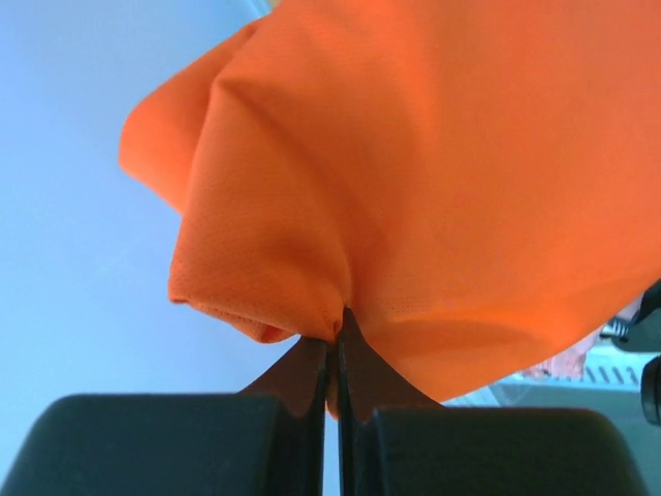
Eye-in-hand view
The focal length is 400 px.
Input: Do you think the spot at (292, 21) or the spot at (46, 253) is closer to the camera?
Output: spot at (292, 21)
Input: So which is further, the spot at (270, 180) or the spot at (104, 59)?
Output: spot at (104, 59)
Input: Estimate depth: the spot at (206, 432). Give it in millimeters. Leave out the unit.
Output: 30
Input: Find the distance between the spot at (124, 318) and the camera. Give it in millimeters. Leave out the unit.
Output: 309
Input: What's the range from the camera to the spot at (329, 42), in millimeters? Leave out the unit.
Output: 126
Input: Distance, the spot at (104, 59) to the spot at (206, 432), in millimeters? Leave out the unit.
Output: 393
